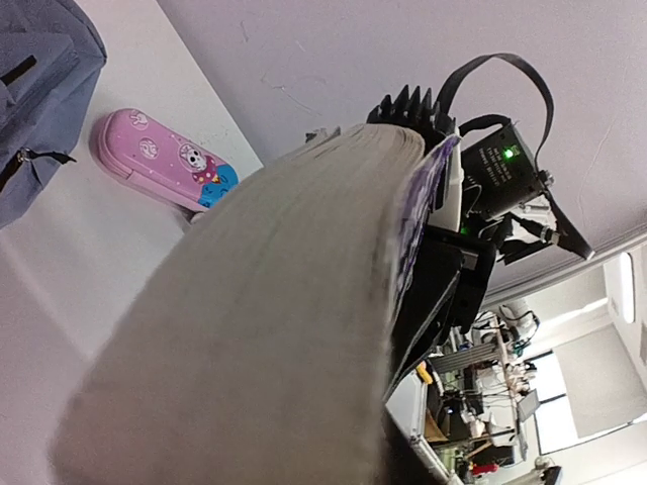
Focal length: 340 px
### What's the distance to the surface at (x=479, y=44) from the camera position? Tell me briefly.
49.1 centimeters, roughly.

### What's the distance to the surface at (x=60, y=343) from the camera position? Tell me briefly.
24.8 centimeters, roughly.

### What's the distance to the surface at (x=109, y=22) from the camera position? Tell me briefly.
42.9 centimeters, roughly.

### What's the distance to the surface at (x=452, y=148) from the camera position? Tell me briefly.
13.7 centimeters, roughly.

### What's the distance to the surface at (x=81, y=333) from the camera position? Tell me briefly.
27.1 centimeters, roughly.

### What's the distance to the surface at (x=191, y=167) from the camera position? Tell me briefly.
43.5 centimeters, roughly.

